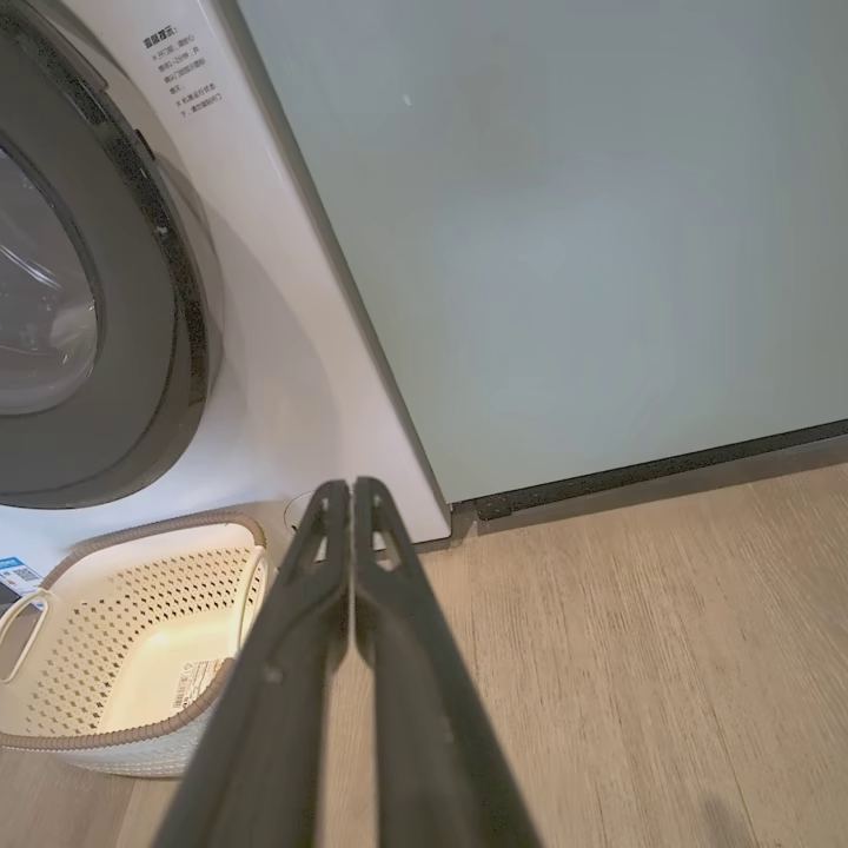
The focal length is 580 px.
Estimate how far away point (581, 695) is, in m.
0.473
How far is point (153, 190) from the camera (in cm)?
34.6
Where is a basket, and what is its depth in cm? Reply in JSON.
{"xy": [104, 696], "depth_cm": 65.0}
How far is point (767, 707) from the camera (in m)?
0.417
